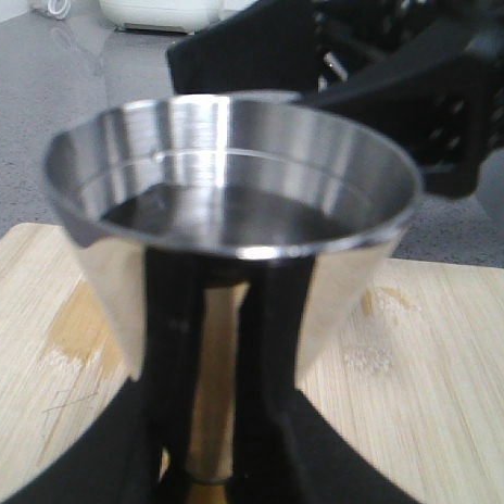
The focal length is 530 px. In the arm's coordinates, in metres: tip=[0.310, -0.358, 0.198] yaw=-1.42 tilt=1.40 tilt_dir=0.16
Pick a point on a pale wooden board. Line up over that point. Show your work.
Pale wooden board: at (435, 379)
Spot straight below the gripper: (208, 391)
Gap right in the picture ≈ 0.091 m
Gap up in the picture ≈ 0.073 m
Picture right, in the arm's axes = (cos(yaw), sin(yaw)) = (cos(-1.42), sin(-1.42)) = (0.150, -0.989)
Picture up, in the arm's axes = (-sin(yaw), cos(yaw)) = (0.989, 0.150)
Move = gap right × picture right + gap up × picture up = 0.091 × (0.150, -0.989) + 0.073 × (0.989, 0.150) = (0.086, -0.079) m
Target = tip + move = (0.310, -0.358) + (0.086, -0.079) = (0.396, -0.437) m
Length of the move = √(0.086² + (-0.079)²) = 0.117 m
Lined up before moving (within 0.02 m)? 0.117 ≥ 0.02, so no
